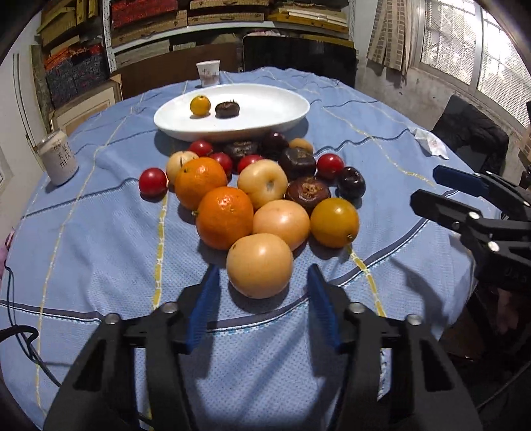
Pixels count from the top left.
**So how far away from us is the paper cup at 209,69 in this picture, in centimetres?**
46.5 centimetres

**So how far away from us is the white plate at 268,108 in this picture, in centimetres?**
33.9 centimetres

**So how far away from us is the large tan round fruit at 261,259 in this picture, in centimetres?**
10.7 centimetres

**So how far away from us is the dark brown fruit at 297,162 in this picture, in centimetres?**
19.8 centimetres

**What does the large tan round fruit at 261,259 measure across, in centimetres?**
3.8 centimetres

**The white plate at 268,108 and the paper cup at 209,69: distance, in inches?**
12.3 inches

